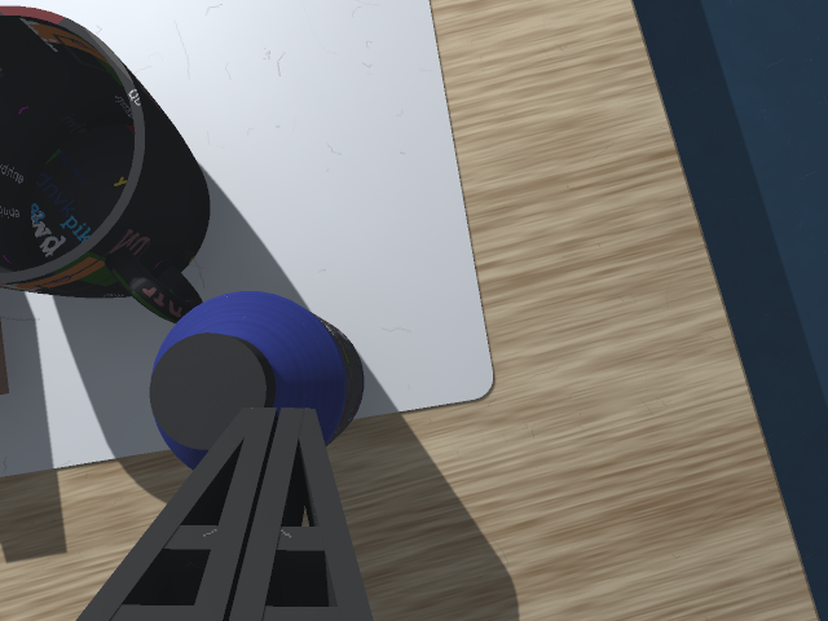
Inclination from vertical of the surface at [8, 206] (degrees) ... 6 degrees
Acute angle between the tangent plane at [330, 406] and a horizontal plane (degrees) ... 57 degrees
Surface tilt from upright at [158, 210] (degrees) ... 1 degree
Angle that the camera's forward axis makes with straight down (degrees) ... 5 degrees
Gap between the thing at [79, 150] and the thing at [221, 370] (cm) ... 1.0 centimeters
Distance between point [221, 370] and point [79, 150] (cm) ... 20.1 centimeters
